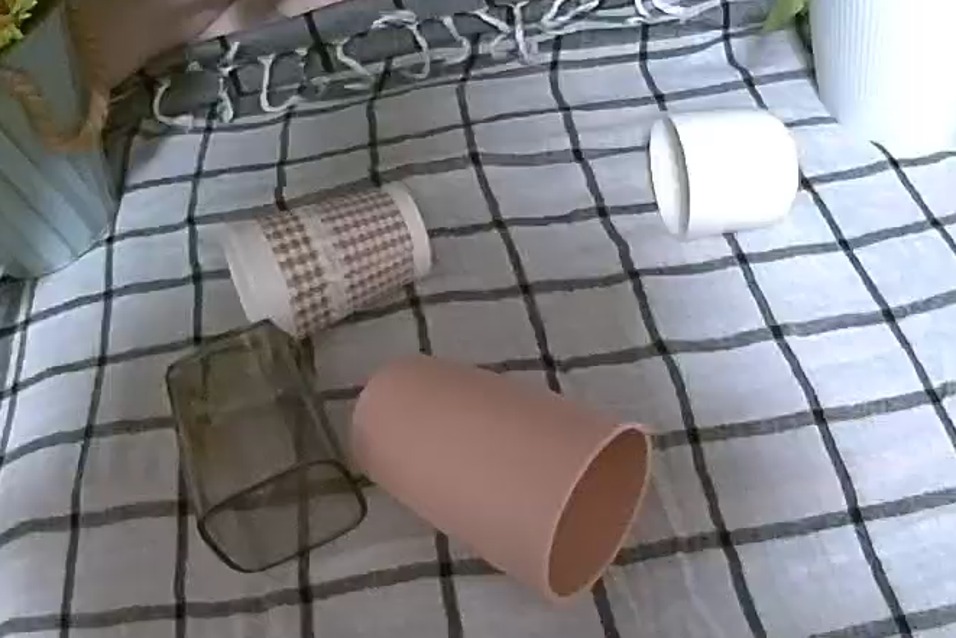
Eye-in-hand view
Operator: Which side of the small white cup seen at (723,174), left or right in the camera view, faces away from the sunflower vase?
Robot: right
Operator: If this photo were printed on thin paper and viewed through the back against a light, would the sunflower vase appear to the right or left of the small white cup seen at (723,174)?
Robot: right
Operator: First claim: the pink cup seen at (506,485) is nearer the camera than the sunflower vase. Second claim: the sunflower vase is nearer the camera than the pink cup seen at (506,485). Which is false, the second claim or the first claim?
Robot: the second claim
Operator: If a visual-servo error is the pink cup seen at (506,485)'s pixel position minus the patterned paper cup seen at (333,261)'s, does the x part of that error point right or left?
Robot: right
